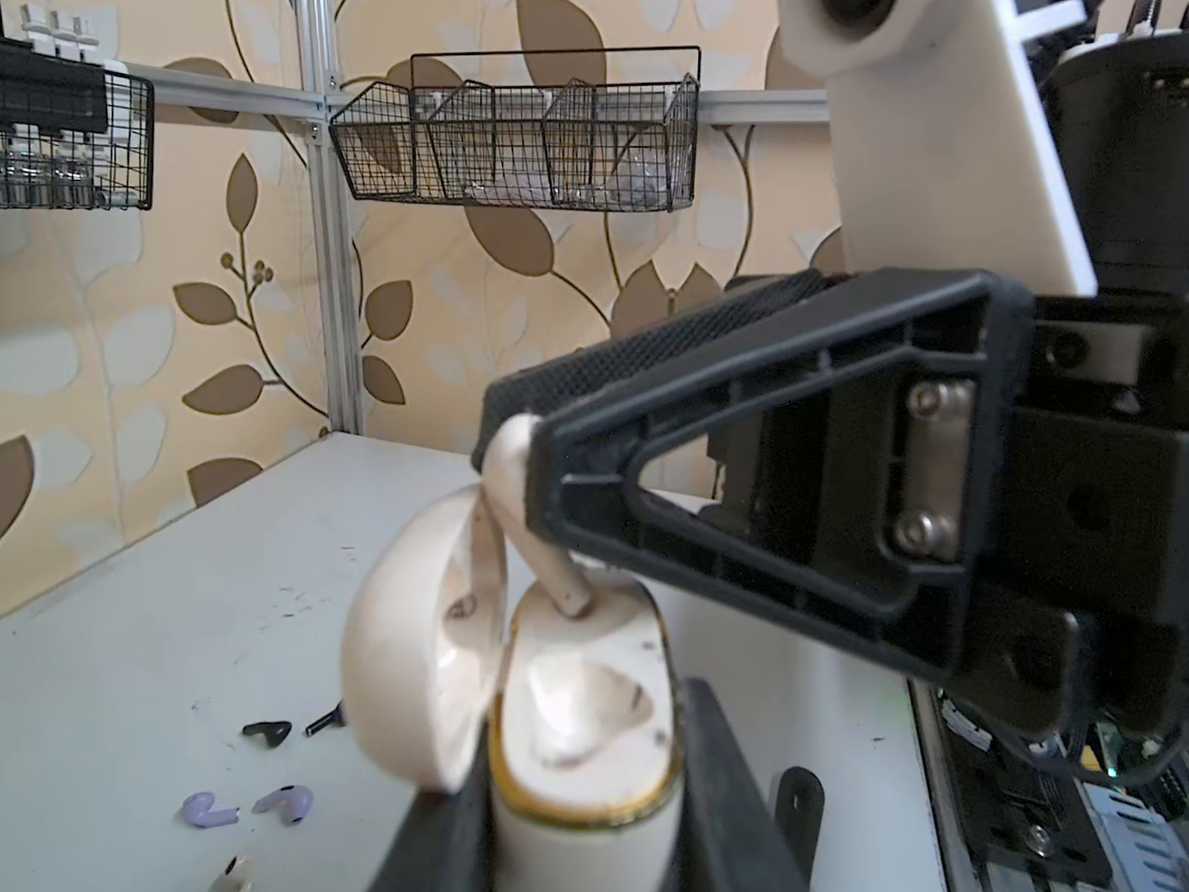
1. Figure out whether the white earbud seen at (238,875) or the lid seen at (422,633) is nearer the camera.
the lid
